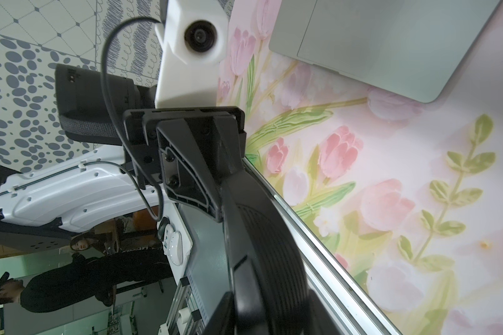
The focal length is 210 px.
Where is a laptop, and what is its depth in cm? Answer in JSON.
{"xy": [398, 44], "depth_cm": 24.5}
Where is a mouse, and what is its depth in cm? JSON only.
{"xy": [175, 243], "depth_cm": 74.9}
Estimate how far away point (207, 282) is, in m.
0.645
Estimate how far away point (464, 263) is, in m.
0.214
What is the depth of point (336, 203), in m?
0.319
